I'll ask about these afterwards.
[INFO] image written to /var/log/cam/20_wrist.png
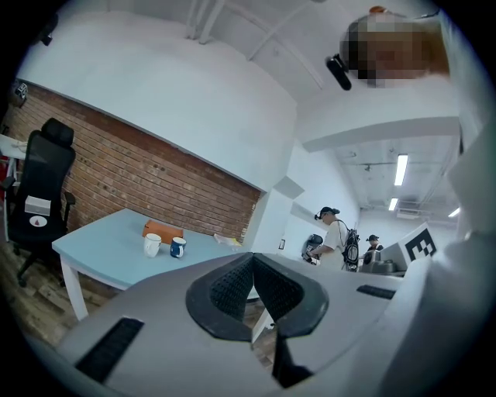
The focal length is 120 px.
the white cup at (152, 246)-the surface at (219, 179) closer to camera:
the white cup at (152, 246)
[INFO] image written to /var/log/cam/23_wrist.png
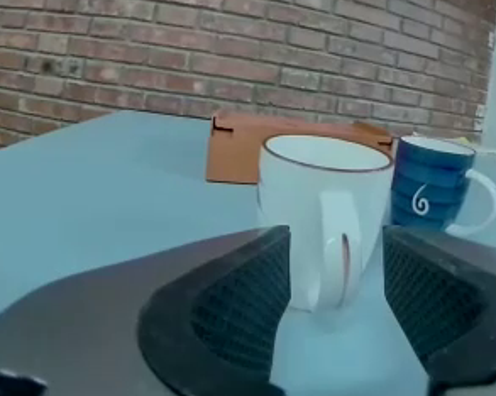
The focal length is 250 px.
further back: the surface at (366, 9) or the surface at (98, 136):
the surface at (366, 9)
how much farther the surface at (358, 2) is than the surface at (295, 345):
39.9 centimetres
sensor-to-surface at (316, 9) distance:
55.3 centimetres
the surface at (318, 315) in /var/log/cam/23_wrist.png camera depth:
15.6 centimetres
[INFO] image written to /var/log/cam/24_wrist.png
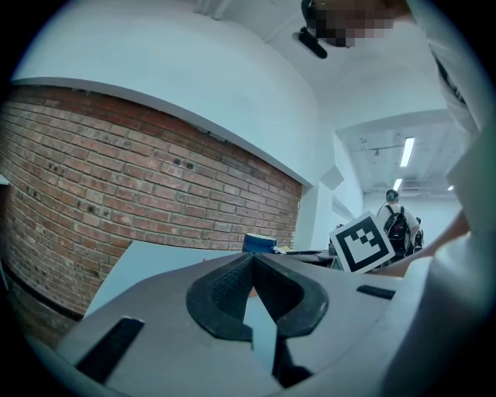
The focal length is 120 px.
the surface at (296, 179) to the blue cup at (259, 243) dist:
93.8 centimetres
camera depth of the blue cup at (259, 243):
21.8 centimetres
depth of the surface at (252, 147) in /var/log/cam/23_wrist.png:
30.3 centimetres
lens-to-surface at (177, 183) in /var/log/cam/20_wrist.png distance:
96.2 centimetres
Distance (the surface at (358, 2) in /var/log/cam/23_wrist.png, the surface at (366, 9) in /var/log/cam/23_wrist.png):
3.4 centimetres
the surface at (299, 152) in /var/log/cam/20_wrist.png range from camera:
126.3 centimetres
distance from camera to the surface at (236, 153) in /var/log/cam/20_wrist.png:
108.9 centimetres
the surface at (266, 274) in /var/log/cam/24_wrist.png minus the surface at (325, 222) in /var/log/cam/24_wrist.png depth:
-101.9 centimetres
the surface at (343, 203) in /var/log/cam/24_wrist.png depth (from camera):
166.1 centimetres
